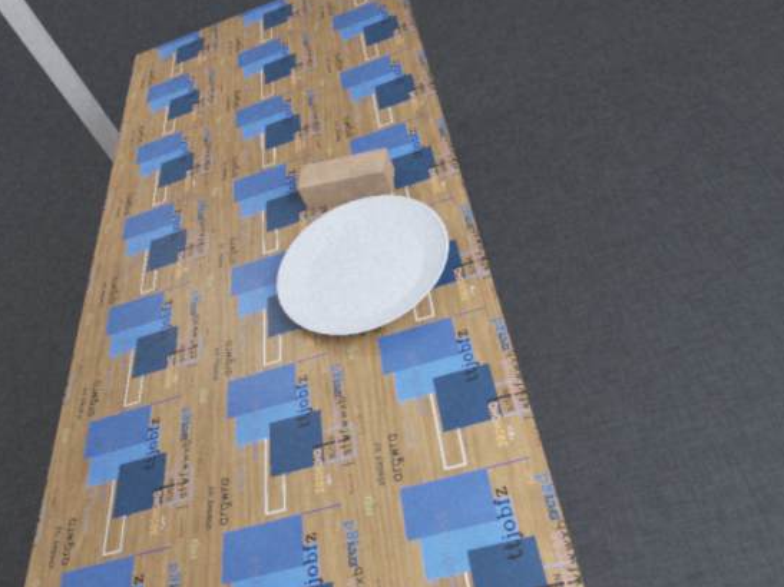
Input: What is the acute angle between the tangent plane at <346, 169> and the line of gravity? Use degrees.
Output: 90 deg
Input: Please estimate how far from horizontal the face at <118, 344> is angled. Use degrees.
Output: 0 deg
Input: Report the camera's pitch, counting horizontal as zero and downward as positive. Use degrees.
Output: 47 deg
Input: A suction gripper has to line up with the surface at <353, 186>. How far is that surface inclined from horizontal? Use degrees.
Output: 90 deg
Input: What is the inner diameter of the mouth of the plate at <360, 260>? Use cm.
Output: 23 centimetres
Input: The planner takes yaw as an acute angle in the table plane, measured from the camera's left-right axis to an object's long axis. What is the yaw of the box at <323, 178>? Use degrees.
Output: 3 deg
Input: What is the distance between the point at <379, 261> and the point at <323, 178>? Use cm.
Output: 17 centimetres
